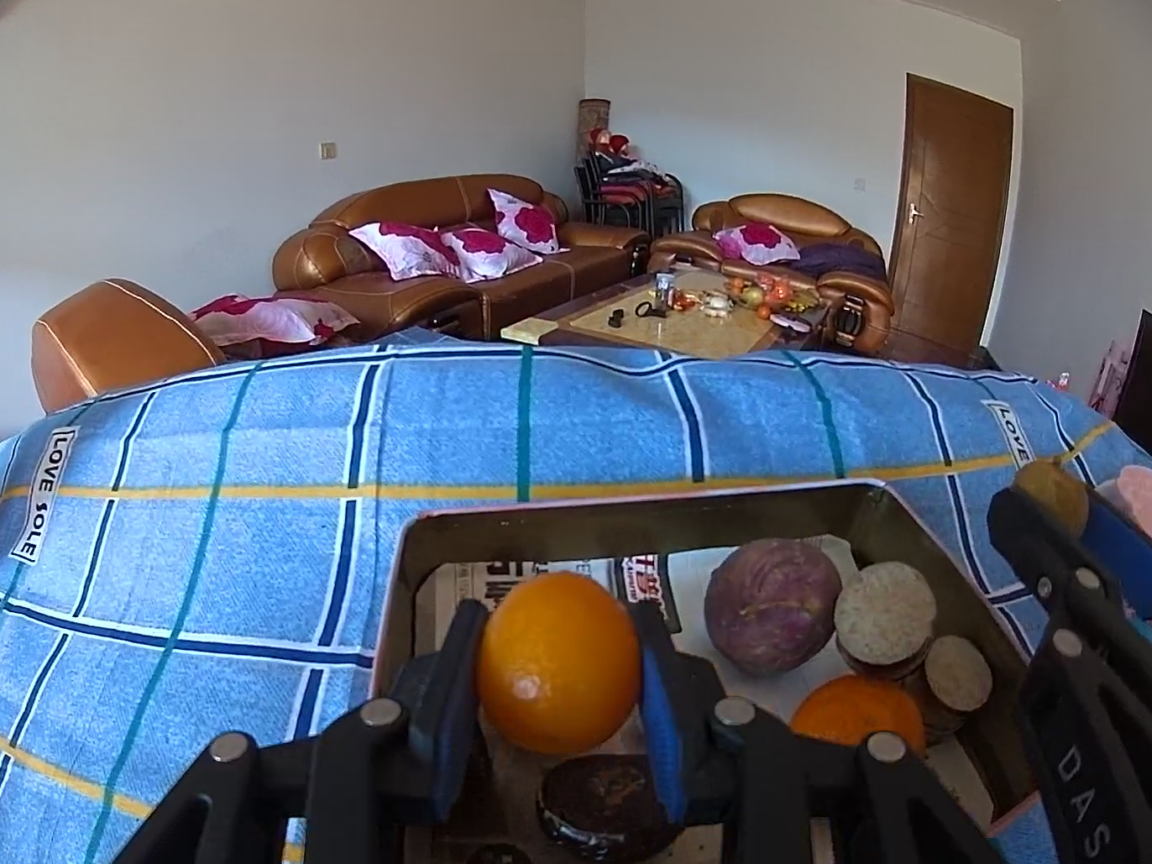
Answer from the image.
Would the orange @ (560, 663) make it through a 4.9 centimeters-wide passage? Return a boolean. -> True
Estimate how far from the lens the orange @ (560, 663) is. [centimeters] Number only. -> 9.3
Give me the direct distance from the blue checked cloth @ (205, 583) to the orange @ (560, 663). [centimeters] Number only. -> 19.6
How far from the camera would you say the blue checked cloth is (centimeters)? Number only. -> 19.7
